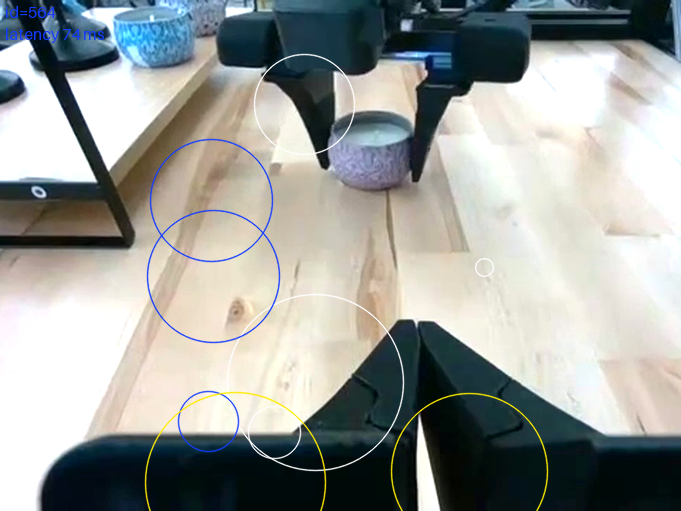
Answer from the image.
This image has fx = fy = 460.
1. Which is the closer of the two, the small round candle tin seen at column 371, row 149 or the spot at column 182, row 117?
small round candle tin seen at column 371, row 149
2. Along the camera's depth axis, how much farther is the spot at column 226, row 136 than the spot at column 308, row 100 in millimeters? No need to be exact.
91
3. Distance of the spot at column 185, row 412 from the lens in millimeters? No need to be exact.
195
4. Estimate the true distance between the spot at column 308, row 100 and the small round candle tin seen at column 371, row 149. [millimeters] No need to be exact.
52
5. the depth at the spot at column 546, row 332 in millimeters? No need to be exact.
216
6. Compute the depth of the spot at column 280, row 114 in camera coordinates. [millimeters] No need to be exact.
426
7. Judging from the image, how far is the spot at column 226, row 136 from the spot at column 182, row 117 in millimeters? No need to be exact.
66
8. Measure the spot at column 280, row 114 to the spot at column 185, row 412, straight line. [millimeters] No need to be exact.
302
